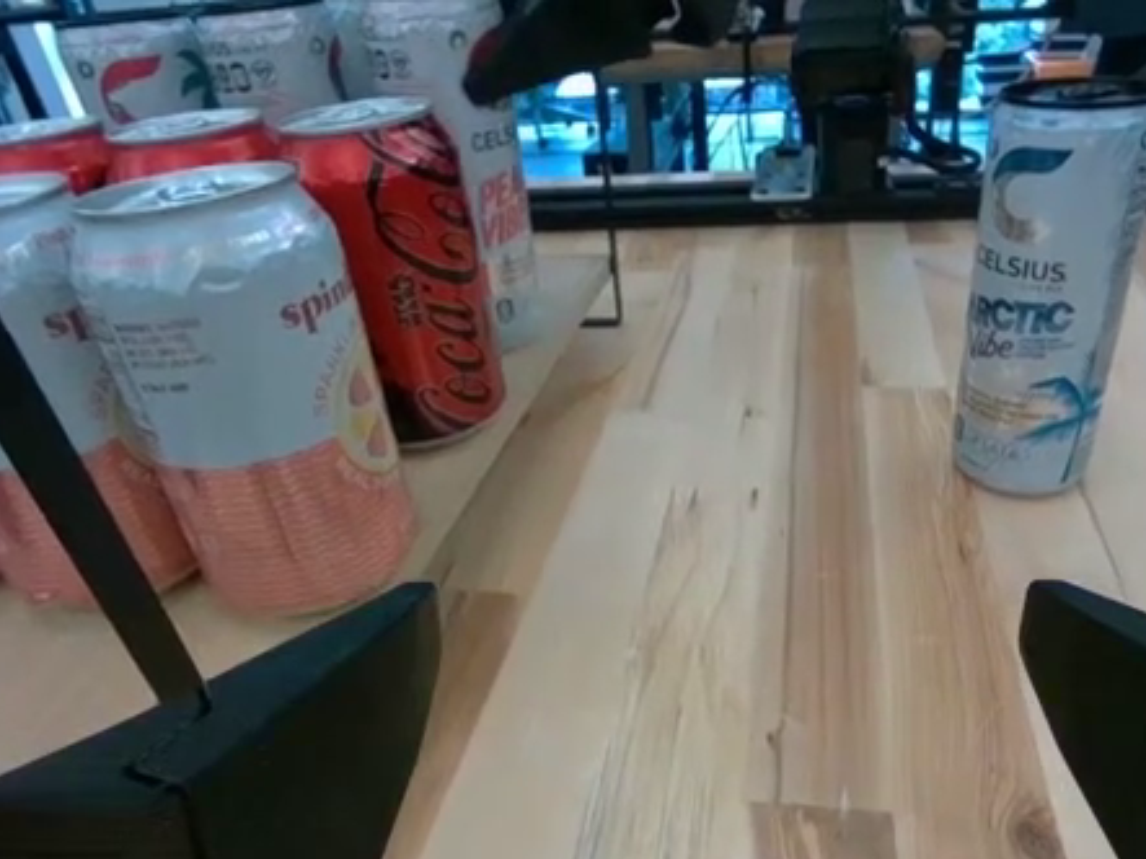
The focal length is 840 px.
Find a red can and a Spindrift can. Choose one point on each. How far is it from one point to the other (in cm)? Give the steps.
Red can: at (63, 146), depth ≈ 29.3 cm
Spindrift can: at (1074, 128), depth ≈ 28.2 cm
Difference in the image plane ≈ 35.2 cm
Depth difference = 29.3 - 28.2 = 1.1 cm
Total distance = √(difference in the image plane² + depth difference²) = √(35.2² + 1.1²) = 35.2 cm
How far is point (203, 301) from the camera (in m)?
0.207
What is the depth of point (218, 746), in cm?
6.4
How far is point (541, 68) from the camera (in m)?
0.370
